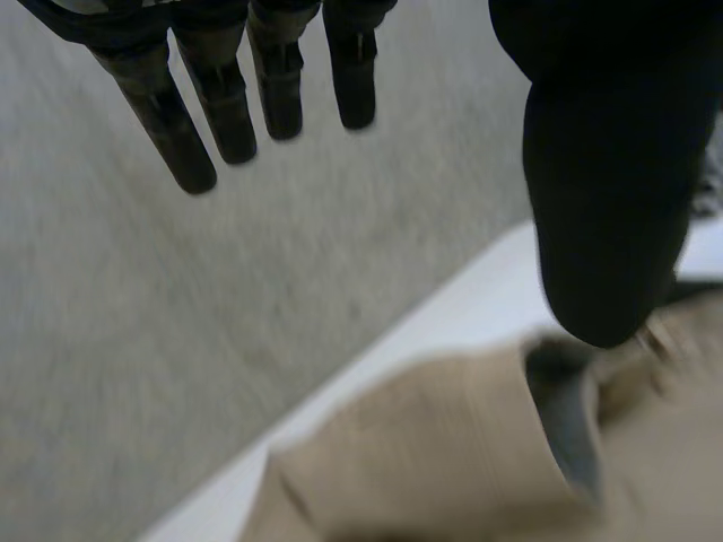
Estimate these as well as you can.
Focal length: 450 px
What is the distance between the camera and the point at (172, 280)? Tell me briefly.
I'd say 25.8 inches.
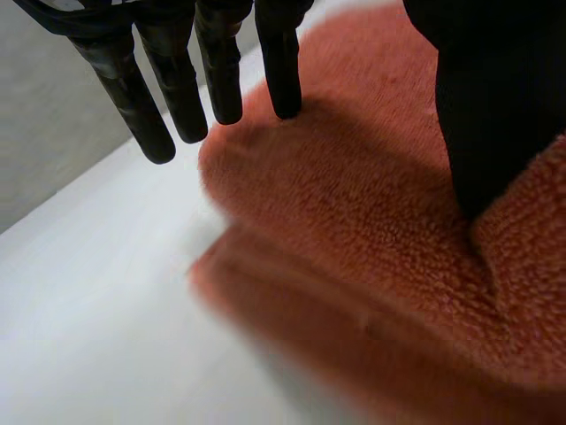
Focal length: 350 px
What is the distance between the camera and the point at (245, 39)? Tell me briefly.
I'd say 26.1 inches.
